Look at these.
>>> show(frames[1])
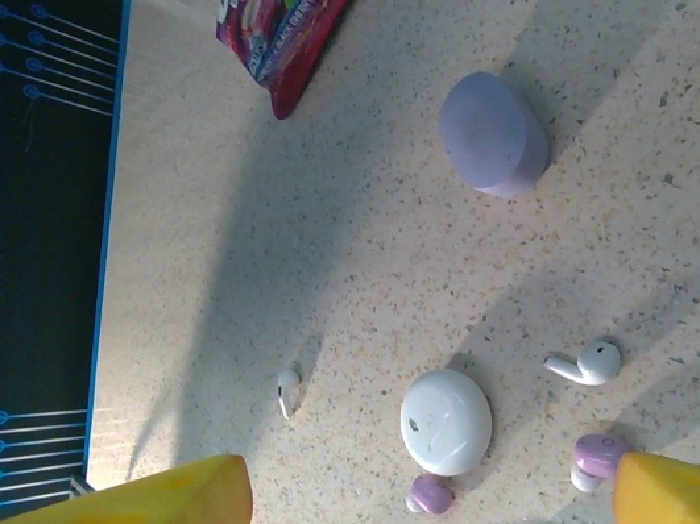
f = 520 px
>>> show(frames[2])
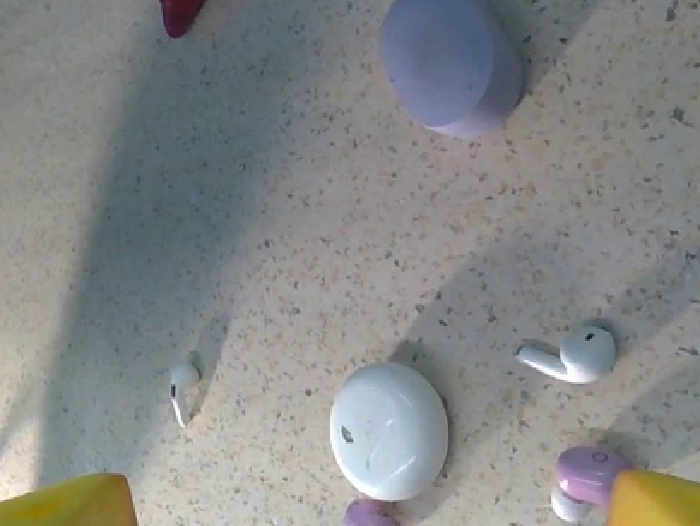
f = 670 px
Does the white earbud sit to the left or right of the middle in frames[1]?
right
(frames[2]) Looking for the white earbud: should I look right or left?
right
